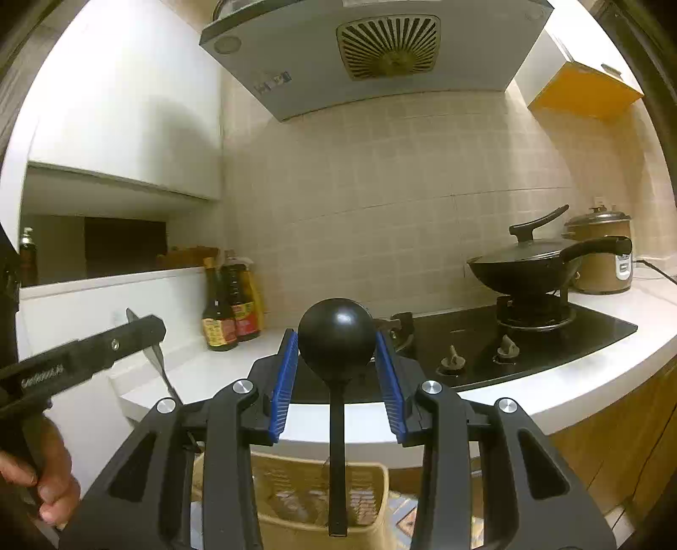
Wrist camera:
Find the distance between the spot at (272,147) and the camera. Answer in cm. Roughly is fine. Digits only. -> 86
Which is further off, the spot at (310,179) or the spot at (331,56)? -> spot at (310,179)
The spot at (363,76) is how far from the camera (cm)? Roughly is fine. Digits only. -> 66
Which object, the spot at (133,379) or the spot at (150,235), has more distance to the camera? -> spot at (150,235)
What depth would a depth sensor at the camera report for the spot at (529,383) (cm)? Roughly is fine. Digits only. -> 27
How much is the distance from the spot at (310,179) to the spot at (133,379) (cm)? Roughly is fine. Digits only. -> 79
